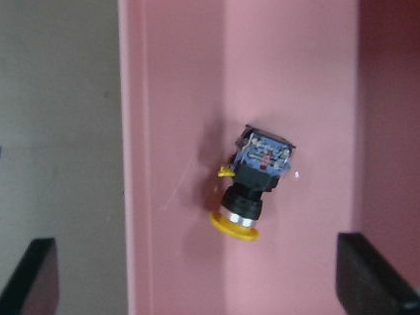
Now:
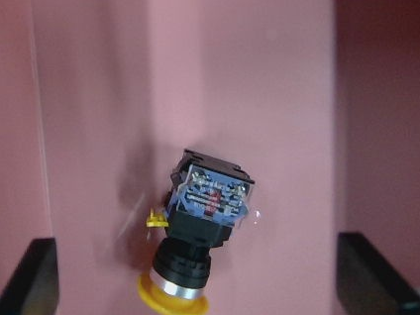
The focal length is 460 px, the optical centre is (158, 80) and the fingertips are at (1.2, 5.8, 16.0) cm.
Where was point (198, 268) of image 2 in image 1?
[254, 205]
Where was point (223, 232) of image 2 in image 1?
[272, 181]
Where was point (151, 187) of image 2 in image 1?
[220, 151]
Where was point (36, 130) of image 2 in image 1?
[144, 106]
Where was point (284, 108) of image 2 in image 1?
[319, 97]
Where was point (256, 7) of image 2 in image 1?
[301, 24]
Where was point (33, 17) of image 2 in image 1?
[146, 28]
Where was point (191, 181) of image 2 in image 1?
[251, 144]
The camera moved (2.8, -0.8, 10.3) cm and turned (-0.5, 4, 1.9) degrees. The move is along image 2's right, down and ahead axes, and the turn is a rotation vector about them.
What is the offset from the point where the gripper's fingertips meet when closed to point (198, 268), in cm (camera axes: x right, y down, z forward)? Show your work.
In image 1: (254, 205)
Lens distortion: small
Corrected for the turn = (254, 205) rotated by (0.5, -4, -1.9) degrees = (225, 197)
Disparity in y = 197 - 268 = -71 px
Pixels from centre = 197 - 80 = 117 px
Depth = (focal length × move down - pixels from centre × move ahead) / disparity = (460 × (-0.8) - 117 × 10.3) / (-71) = (-368 - 1205.1) / (-71) = -1573.1 / (-71) = 22.2 cm
Right of the camera = (x - centre x) × depth / focal length = (198 - 158) × 22.2 / 460 = 1.9 cm
Down from the camera = (y - centre y) × depth / focal length = (268 - 80) × 22.2 / 460 = 9.1 cm
From the fingertips = (right, down, depth) - fingertips = (1.9, 9.1, 22.2) - (1.2, 5.8, 16.0) = (0.7, 3.3, 6.2) cm
Would the fingertips close on that exact spot? no
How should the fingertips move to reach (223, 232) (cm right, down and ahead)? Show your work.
In image 1: (272, 181)
Lens distortion: small
Corrected for the turn = (272, 181) rotated by (0.5, -4, -1.9) degrees = (241, 172)
Disparity in y = 172 - 232 = -60 px
Pixels from centre = 172 - 80 = 92 px
Depth = (focal length × move down - pixels from centre × move ahead) / disparity = (460 × (-0.8) - 92 × 10.3) / (-60) = (-368 - 947.6) / (-60) = -1315.6 / (-60) = 21.9 cm
Right of the camera = (x - centre x) × depth / focal length = (223 - 158) × 21.9 / 460 = 3.1 cm
Down from the camera = (y - centre y) × depth / focal length = (232 - 80) × 21.9 / 460 = 7.2 cm
From the fingertips = (right, down, depth) - fingertips = (3.1, 7.2, 21.9) - (1.2, 5.8, 16.0) = (1.9, 1.4, 5.9) cm
Would the fingertips close on that exact spot? no
